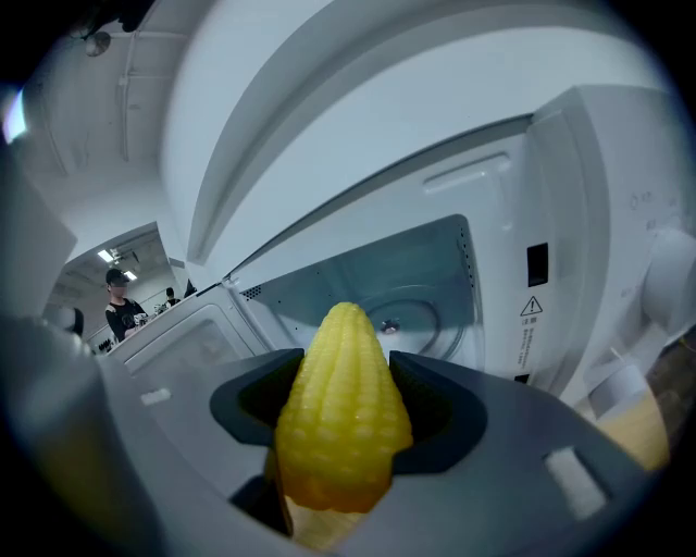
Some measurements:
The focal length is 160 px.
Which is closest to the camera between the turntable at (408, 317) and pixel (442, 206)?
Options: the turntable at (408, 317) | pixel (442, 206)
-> pixel (442, 206)
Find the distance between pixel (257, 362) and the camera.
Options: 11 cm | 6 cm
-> 6 cm
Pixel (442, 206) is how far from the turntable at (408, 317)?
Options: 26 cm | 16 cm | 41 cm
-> 26 cm
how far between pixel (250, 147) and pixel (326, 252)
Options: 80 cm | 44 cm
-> 80 cm
